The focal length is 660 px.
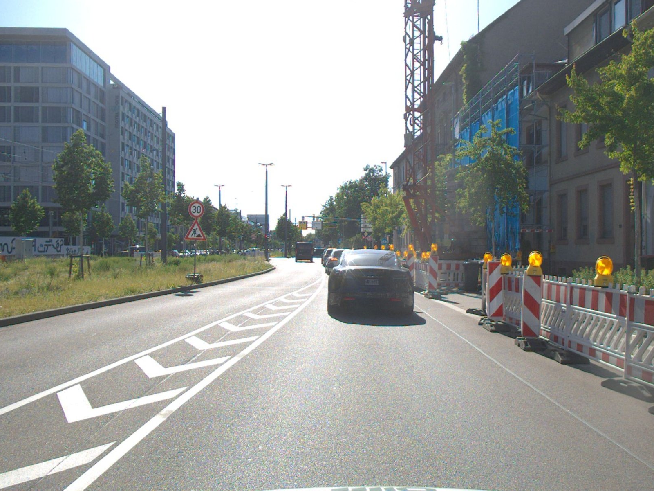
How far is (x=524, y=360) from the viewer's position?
9.15 metres

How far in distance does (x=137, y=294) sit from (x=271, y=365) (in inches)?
414

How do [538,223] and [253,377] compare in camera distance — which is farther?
[538,223]

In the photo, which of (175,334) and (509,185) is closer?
(175,334)

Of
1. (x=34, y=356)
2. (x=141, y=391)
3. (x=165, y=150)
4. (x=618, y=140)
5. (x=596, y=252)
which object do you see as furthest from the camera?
(x=165, y=150)

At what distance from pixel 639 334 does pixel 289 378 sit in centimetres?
404

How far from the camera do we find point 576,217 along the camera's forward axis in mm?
27852

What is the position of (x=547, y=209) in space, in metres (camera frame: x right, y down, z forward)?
(10.49, -1.64, 31.02)

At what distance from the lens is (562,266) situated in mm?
29454

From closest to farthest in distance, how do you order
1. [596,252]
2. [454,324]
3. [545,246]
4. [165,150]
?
[454,324] < [596,252] < [545,246] < [165,150]

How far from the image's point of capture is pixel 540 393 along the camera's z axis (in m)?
7.05

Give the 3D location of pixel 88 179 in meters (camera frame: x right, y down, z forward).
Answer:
(-9.27, -2.45, 25.94)

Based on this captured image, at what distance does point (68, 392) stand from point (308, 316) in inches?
312

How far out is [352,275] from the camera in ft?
46.6

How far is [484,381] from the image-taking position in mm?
7717

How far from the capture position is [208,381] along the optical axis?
24.7 ft

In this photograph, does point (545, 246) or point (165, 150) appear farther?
point (165, 150)

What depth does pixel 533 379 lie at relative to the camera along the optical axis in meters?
7.91

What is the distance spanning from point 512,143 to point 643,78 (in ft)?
55.2

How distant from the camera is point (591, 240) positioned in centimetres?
2632

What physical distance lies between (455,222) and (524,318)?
829 inches

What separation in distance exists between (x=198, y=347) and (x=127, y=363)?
4.78 ft

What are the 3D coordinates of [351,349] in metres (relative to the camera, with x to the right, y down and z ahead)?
(0.37, 1.50, 9.99)
